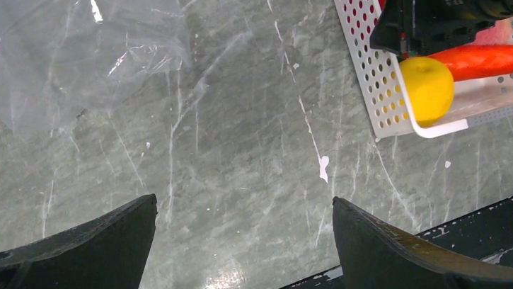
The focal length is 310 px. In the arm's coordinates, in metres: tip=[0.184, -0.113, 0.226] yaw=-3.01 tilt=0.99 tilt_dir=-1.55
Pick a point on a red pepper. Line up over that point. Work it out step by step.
Red pepper: pixel (474, 61)
Going straight down, the gripper lands at: (219, 198)
Error right in the image ≈ 0.271 m
Error up in the image ≈ 0.153 m
Image right, in the arm's axes = (cos(yaw), sin(yaw)) = (cos(-3.01), sin(-3.01)) = (-0.991, -0.131)
Image up, in the arm's axes = (-sin(yaw), cos(yaw)) = (0.131, -0.991)
Move = error right × image right + error up × image up = 0.271 × (-0.991, -0.131) + 0.153 × (0.131, -0.991) = (-0.249, -0.187) m
Goal = tip + move = (0.184, -0.113) + (-0.249, -0.187) = (-0.065, -0.300) m
Distance to move = √((-0.249)² + (-0.187)²) = 0.311 m
Lined up before moving (within 0.02 m)? 0.311 ≥ 0.02, so no
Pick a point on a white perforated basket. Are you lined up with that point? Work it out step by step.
White perforated basket: pixel (480, 109)
Going straight down, the gripper lands at: (219, 198)
Error right in the image ≈ 0.284 m
Error up in the image ≈ 0.103 m
Image right, in the arm's axes = (cos(yaw), sin(yaw)) = (cos(-3.01), sin(-3.01)) = (-0.991, -0.131)
Image up, in the arm's axes = (-sin(yaw), cos(yaw)) = (0.131, -0.991)
Move = error right × image right + error up × image up = 0.284 × (-0.991, -0.131) + 0.103 × (0.131, -0.991) = (-0.268, -0.139) m
Goal = tip + move = (0.184, -0.113) + (-0.268, -0.139) = (-0.084, -0.252) m
Distance to move = √((-0.268)² + (-0.139)²) = 0.302 m
Lined up (within 0.02 m)? 0.302 ≥ 0.02, so no
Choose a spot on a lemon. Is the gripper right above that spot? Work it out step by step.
Lemon: pixel (426, 74)
Going straight down, the gripper lands at: (219, 198)
Error right in the image ≈ 0.207 m
Error up in the image ≈ 0.132 m
Image right, in the arm's axes = (cos(yaw), sin(yaw)) = (cos(-3.01), sin(-3.01)) = (-0.991, -0.131)
Image up, in the arm's axes = (-sin(yaw), cos(yaw)) = (0.131, -0.991)
Move = error right × image right + error up × image up = 0.207 × (-0.991, -0.131) + 0.132 × (0.131, -0.991) = (-0.188, -0.158) m
Goal = tip + move = (0.184, -0.113) + (-0.188, -0.158) = (-0.004, -0.271) m
Distance to move = √((-0.188)² + (-0.158)²) = 0.246 m
Lined up (within 0.02 m)? 0.246 ≥ 0.02, so no
